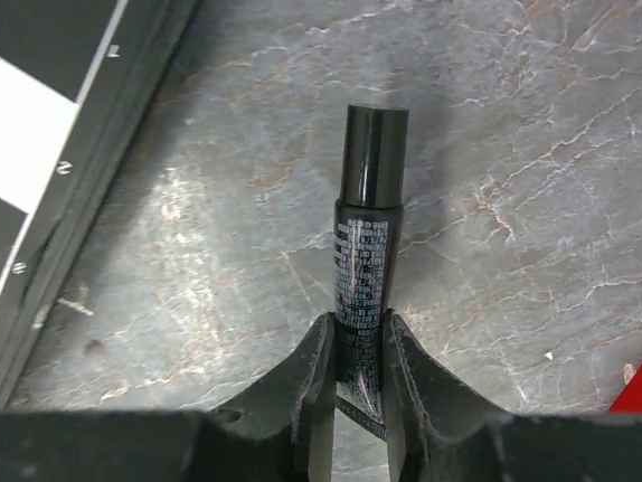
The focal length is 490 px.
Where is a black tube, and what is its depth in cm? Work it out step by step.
Pixel: (369, 211)
Edges: (335, 269), (392, 273)
Size in the image = sqrt((392 - 335)**2 + (273 - 269)**2) = 57 px
Physical size ~ 1.5 cm
Distance from the camera = focal length * physical size / size in the image = 490 * 1.5 / 57 = 12.9 cm
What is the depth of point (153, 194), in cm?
15.7
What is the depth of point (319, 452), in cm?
8.2
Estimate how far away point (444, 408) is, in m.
0.076
